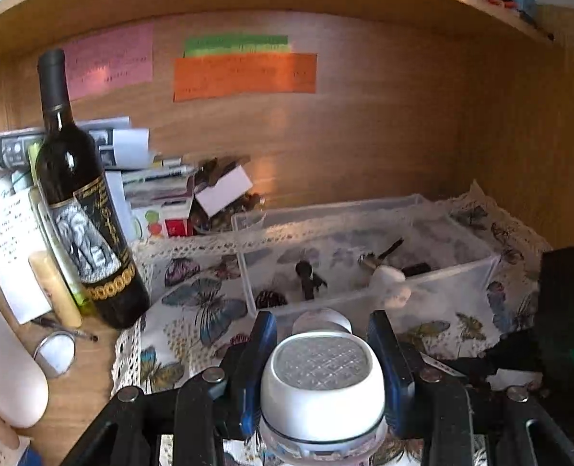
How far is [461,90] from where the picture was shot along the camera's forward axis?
17.91 inches

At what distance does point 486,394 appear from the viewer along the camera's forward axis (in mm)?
60

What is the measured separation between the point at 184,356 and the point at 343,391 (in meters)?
0.223

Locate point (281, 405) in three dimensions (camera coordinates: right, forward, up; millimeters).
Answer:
(-3, 73, -49)

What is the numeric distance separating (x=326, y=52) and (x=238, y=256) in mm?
317

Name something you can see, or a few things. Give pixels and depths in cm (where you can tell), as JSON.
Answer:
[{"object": "small mirror", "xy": [54, 355]}, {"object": "dark wine bottle", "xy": [79, 203], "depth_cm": 20.9}, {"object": "clear plastic bin", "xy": [443, 275]}, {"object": "butterfly cloth", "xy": [198, 313], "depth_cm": 29.0}, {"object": "textured silver lid", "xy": [320, 384], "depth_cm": 7.7}]

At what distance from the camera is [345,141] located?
461mm

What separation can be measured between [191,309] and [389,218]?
335 millimetres

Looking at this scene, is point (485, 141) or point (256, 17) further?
point (485, 141)

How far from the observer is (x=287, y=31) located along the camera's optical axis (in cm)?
34.7

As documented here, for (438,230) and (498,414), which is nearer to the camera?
(498,414)

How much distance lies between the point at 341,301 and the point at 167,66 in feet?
1.191

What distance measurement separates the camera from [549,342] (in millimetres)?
88

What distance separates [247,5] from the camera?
29.4cm

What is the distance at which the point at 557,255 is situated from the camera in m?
0.120

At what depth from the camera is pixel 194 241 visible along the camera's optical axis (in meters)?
0.349

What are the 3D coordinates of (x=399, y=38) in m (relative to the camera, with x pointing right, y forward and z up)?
(0.172, 0.382, 0.325)

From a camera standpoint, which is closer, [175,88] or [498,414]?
[498,414]
